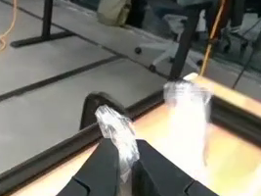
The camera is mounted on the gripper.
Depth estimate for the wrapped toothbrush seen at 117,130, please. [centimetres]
10.7 centimetres

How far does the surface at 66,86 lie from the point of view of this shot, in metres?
2.317 metres

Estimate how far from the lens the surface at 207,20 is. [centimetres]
238.7 centimetres

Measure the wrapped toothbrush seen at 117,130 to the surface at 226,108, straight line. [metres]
0.551 metres

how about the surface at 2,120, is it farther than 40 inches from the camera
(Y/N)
Y

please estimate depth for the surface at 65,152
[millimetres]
415 millimetres

